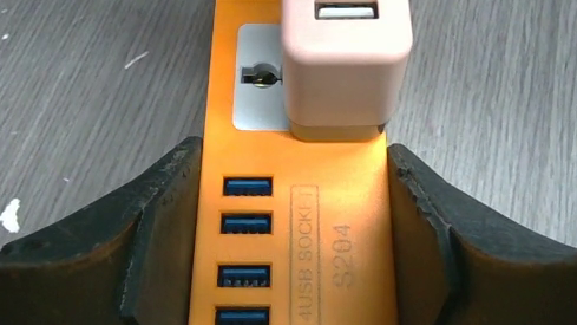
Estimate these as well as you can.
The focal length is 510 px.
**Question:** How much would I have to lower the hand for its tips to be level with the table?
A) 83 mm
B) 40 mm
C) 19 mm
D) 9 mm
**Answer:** C)

